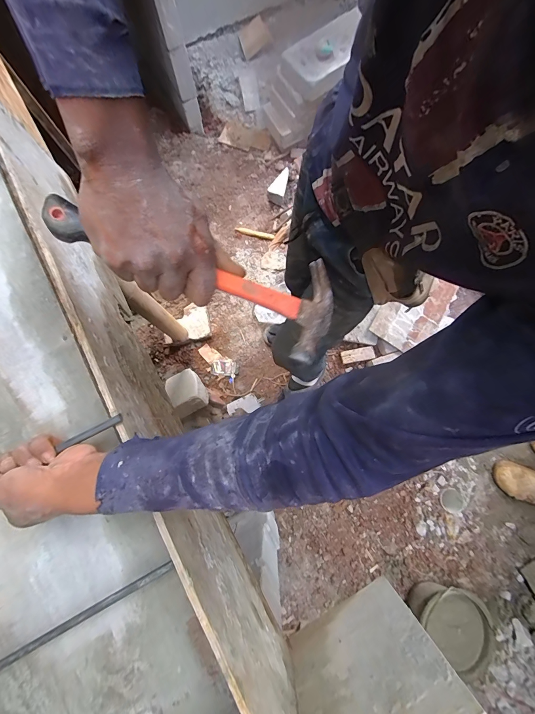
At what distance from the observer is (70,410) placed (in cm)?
37.3

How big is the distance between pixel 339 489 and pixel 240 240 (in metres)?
1.32

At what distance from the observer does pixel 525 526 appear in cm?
107.8

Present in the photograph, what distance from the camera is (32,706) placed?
0.30 m

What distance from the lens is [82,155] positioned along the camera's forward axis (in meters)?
0.21

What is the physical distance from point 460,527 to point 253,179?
172.2cm

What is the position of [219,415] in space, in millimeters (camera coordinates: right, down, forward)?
(-194, 239, 1213)

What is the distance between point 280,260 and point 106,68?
1.19 m

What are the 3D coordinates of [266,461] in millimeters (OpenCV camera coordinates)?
(-1, 86, 245)

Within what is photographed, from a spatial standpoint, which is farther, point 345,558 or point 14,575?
point 345,558

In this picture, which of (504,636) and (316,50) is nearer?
(504,636)

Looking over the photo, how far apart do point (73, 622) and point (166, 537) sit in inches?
5.18

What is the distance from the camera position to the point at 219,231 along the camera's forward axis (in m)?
1.39

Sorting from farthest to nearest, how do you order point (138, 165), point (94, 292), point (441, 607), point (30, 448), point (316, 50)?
point (316, 50) > point (441, 607) > point (94, 292) > point (30, 448) > point (138, 165)

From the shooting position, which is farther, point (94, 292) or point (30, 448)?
point (94, 292)

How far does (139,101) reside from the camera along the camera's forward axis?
0.707ft

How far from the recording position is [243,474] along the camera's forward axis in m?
0.25

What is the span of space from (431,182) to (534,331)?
15.3cm

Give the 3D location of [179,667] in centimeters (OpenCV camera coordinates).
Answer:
(-9.3, 32.7, 31.4)

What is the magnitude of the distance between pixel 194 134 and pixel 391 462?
177.5 cm

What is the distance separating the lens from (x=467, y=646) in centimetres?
89.1

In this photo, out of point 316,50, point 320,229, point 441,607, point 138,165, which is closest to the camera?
point 138,165

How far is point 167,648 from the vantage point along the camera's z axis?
1.043 feet
